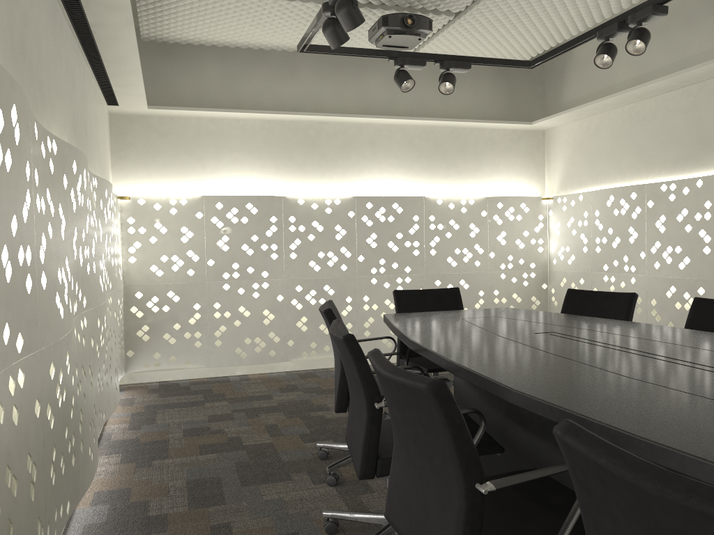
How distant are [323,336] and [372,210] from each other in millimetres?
1091

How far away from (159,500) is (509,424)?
56.5 inches

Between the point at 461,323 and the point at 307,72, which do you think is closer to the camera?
the point at 461,323

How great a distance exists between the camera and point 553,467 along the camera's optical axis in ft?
4.12

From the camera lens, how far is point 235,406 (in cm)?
395

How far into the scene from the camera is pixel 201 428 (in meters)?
3.48

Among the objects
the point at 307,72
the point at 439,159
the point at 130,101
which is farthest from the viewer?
the point at 439,159

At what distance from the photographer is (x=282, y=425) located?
3.50m

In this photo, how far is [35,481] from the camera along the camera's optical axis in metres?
1.57

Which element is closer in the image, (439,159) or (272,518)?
(272,518)

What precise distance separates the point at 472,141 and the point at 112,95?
2.96m

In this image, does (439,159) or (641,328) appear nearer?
(641,328)

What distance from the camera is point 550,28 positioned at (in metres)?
4.31

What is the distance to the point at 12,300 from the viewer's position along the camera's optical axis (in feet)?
4.73

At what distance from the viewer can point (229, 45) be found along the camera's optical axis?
4532mm

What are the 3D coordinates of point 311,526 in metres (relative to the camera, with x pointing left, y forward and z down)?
(0.17, 2.25, 0.94)

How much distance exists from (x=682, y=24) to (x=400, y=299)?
2685 mm

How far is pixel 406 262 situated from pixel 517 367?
3.37 meters

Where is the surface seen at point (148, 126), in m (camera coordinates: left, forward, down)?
(1.57, 4.66, -1.06)

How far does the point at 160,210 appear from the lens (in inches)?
180

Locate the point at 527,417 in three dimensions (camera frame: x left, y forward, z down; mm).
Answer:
(-566, 2052, 499)

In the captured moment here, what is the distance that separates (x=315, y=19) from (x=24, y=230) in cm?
186

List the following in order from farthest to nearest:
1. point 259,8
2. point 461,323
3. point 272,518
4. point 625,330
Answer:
point 259,8 → point 461,323 → point 625,330 → point 272,518
